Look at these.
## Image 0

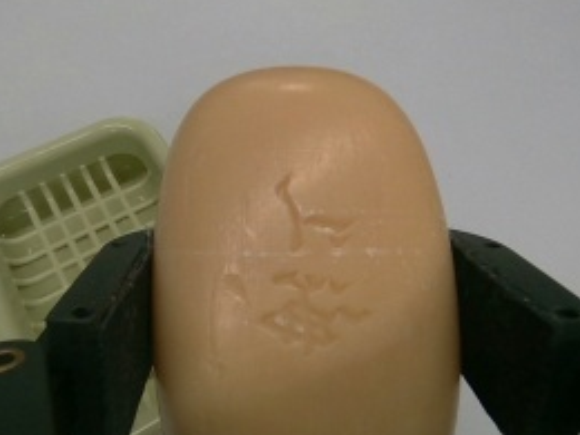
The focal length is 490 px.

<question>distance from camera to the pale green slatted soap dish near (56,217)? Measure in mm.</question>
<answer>Around 189 millimeters</answer>
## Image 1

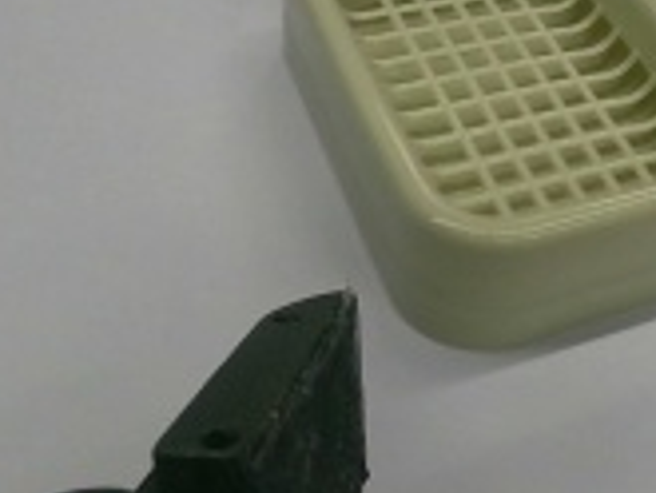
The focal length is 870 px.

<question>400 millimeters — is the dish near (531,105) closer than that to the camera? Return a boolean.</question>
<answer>True</answer>
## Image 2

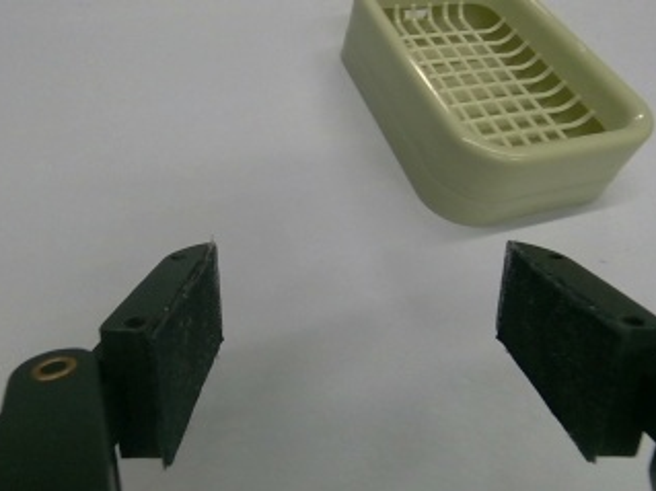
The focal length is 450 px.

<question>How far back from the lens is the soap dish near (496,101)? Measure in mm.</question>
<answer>Around 185 millimeters</answer>
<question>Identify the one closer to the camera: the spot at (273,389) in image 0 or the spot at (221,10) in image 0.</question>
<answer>The spot at (273,389) in image 0</answer>
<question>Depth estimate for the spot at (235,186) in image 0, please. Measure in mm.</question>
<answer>Around 82 millimeters</answer>
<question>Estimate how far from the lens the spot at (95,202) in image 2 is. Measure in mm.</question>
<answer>Around 154 millimeters</answer>
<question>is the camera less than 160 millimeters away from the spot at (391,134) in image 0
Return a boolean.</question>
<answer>True</answer>
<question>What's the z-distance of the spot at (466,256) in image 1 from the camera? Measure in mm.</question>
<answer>Around 160 millimeters</answer>
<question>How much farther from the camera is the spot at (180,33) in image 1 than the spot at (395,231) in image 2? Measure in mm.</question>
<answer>87 millimeters</answer>
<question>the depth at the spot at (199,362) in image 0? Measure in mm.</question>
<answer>Around 74 millimeters</answer>
